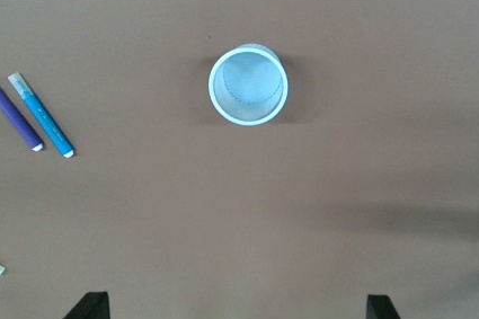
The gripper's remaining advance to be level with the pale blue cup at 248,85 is 17.3 in.
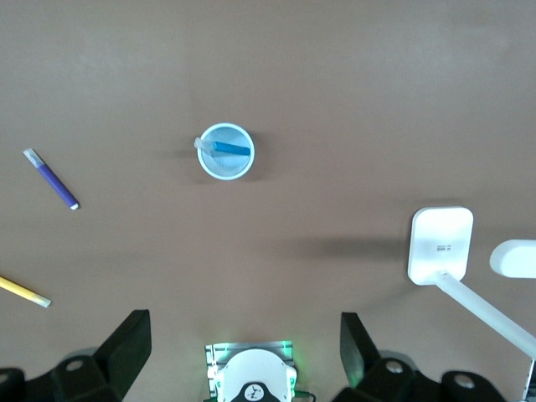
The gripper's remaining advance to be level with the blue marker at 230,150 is 16.1 in.
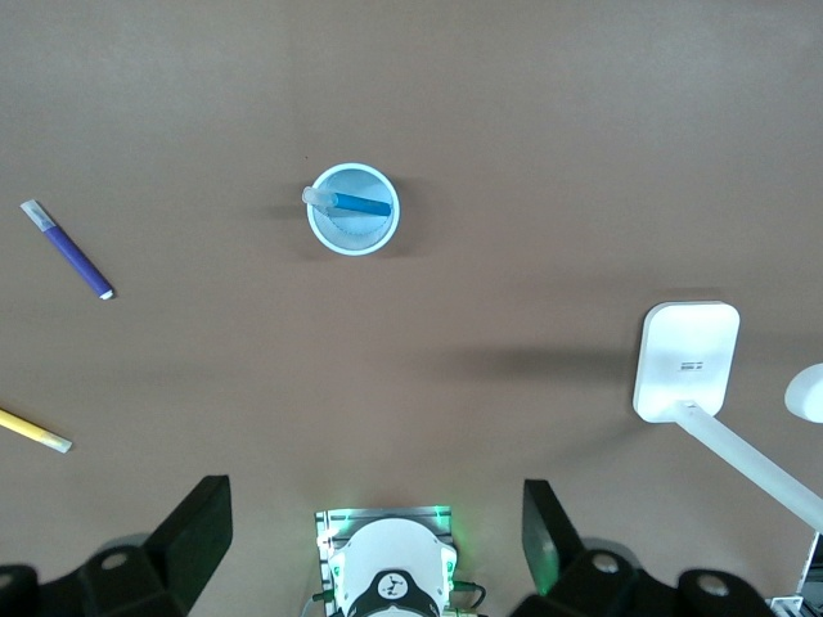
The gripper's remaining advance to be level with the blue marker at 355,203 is 14.9 in.
